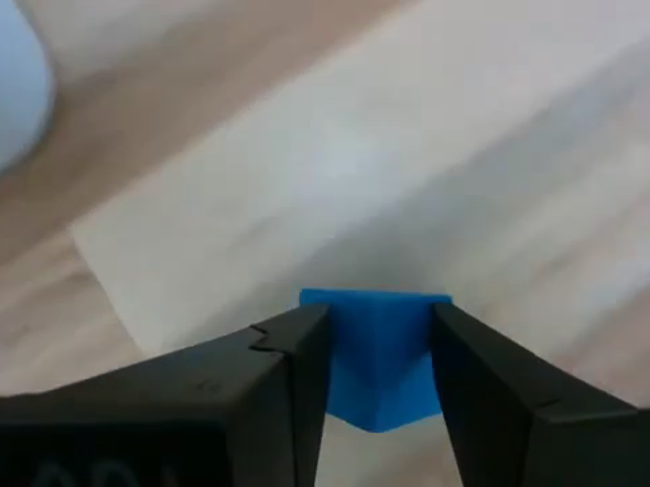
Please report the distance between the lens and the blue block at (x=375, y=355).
approx. 98 millimetres
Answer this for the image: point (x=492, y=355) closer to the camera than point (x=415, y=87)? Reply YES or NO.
YES
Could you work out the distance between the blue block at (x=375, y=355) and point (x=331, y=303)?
approx. 16 millimetres
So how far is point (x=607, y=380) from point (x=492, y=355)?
approx. 57 millimetres
